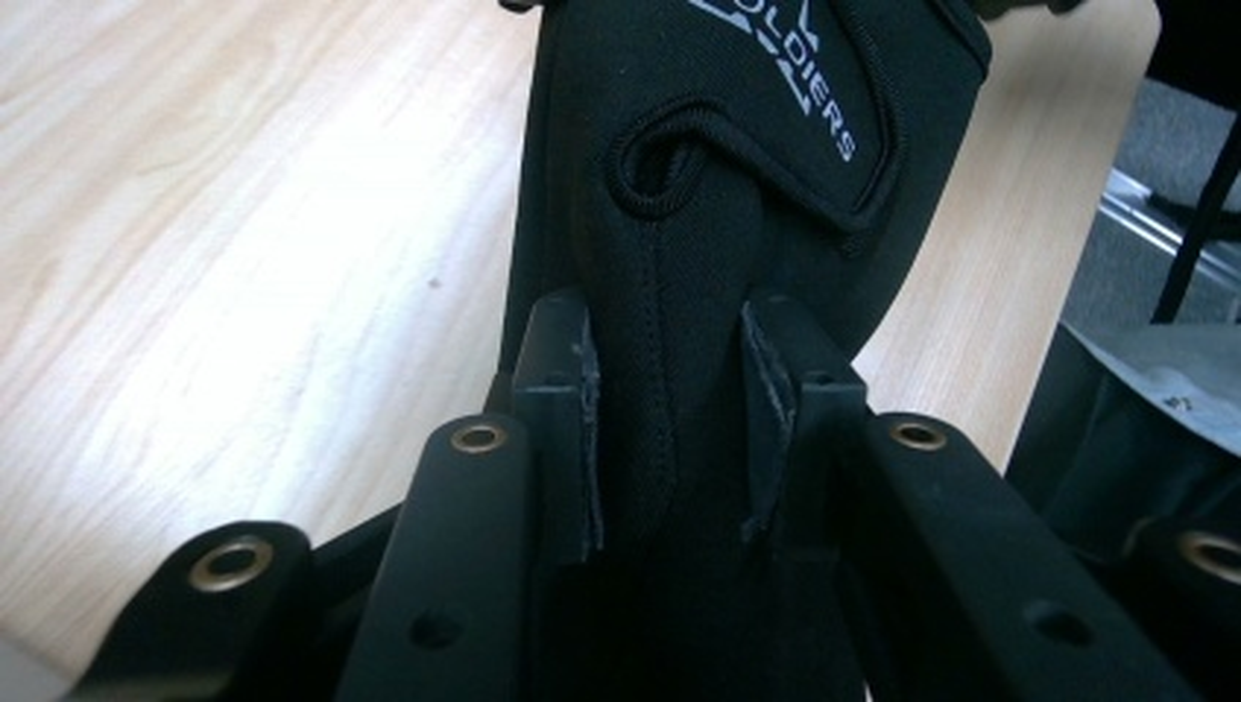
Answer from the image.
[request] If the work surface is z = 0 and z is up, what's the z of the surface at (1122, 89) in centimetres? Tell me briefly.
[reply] Relative to the work surface, the height of the surface at (1122, 89) is 0.0 cm.
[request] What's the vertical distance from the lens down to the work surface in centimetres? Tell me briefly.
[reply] The lens's height over the work surface is 23.3 cm.
